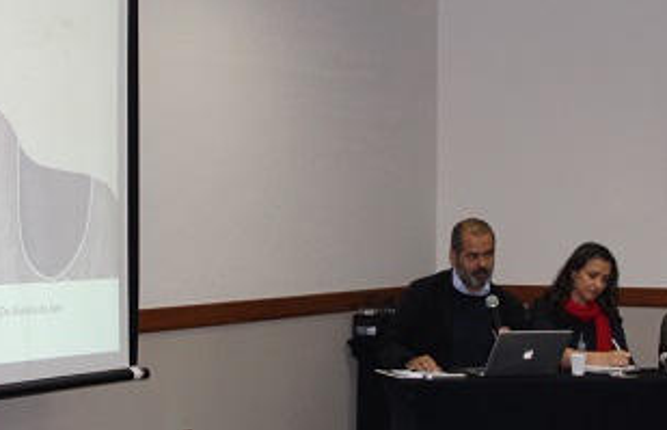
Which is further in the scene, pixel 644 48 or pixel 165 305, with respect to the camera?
pixel 644 48

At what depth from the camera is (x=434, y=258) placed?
912 centimetres

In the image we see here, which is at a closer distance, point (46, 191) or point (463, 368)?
point (46, 191)

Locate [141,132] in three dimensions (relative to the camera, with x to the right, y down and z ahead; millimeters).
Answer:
(-771, -329, 6816)

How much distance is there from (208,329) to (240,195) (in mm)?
613

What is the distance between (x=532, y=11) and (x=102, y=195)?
12.1 feet

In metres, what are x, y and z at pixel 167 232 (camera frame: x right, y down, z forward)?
(-0.68, 0.07, 6.97)

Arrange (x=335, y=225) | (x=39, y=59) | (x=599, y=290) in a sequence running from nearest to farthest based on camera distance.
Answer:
1. (x=39, y=59)
2. (x=599, y=290)
3. (x=335, y=225)

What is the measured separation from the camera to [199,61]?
7.17 meters

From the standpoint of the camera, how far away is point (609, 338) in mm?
6847

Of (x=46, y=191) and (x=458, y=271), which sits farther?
(x=458, y=271)

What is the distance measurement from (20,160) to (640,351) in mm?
4160

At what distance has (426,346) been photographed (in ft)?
22.3

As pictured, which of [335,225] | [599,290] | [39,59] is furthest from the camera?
[335,225]

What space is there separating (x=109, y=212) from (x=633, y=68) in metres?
3.69

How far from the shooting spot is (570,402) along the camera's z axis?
6.38 m

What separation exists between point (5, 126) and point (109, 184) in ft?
1.78

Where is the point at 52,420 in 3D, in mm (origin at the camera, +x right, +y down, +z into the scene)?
(-1071, 783, 6469)

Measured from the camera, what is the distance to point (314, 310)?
7980 mm

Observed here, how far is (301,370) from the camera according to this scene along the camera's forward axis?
7.96 meters

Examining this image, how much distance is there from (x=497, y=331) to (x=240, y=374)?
128 cm

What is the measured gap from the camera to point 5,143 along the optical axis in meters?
5.48

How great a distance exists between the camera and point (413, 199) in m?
8.92
